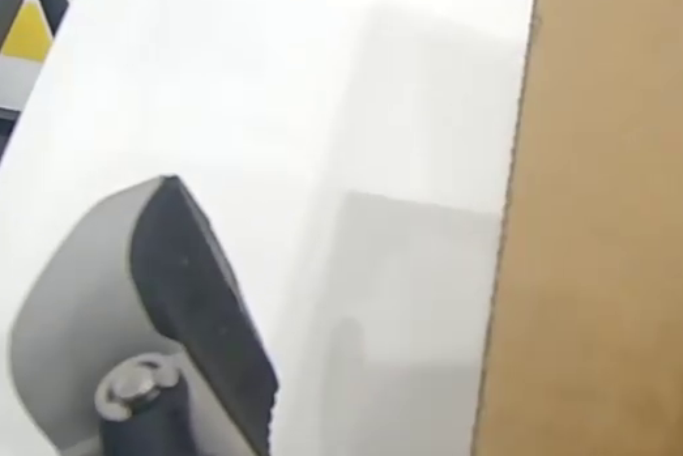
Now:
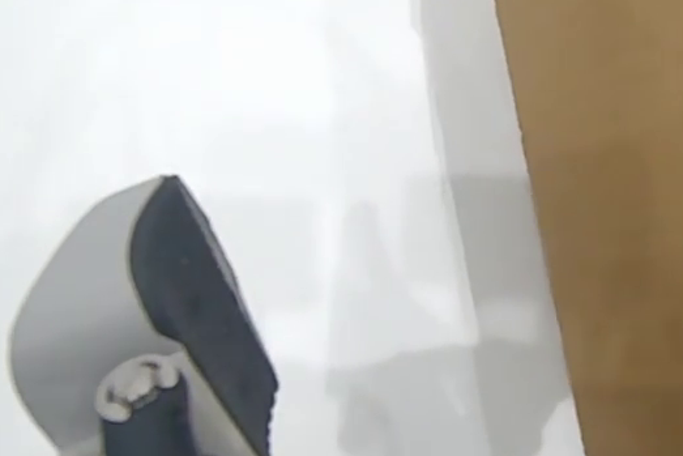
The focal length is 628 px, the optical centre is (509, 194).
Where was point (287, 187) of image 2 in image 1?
[365, 351]
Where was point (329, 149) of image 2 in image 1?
[400, 327]
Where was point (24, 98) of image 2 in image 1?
hidden
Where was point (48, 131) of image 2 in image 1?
hidden
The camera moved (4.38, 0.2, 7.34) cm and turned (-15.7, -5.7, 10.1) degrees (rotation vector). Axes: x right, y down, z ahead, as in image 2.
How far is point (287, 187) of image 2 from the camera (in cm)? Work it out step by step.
Match in image 1: (365, 351)
Lens distortion: small
Without the rotation = (365, 351) rotated by (15.7, 5.7, -10.1) degrees = (447, 192)
Shift in x = 447 - 287 = 160 px
Pixels from centre = 447 - 509 = -62 px
Depth = (focal length * move right - pixels from centre * move ahead) / shift = (628 * 4.38 - (-62) * 7.34) / 160 = (2750.64 - (-455.08)) / 160 = 3205.72 / 160 = 20.0 cm
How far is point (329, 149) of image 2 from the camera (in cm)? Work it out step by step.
Match in image 1: (400, 327)
Lens distortion: small
Without the rotation = (400, 327) rotated by (15.7, 5.7, -10.1) degrees = (474, 164)
Shift in x = 474 - 329 = 145 px
Pixels from centre = 474 - 509 = -35 px
Depth = (focal length * move right - pixels from centre * move ahead) / shift = (628 * 4.38 - (-35) * 7.34) / 145 = (2750.64 - (-256.9)) / 145 = 3007.54 / 145 = 20.7 cm
